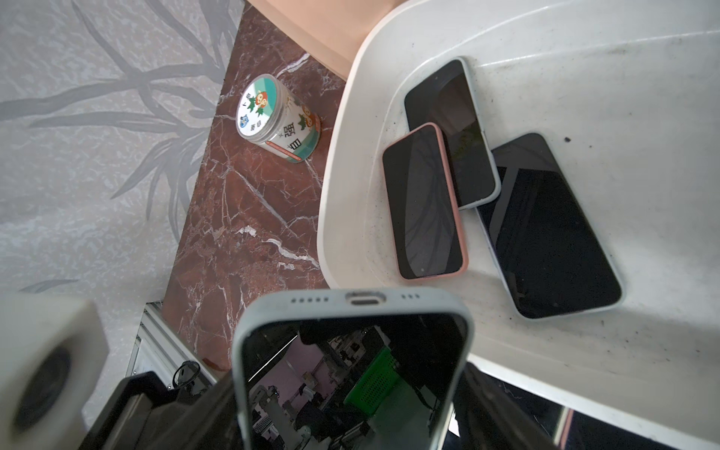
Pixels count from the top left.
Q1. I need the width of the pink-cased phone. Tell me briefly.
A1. To fit around the pink-cased phone, the fingers should spread 7.4 centimeters.

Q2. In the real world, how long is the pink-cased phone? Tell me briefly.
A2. The longest side of the pink-cased phone is approximately 14.6 centimeters.

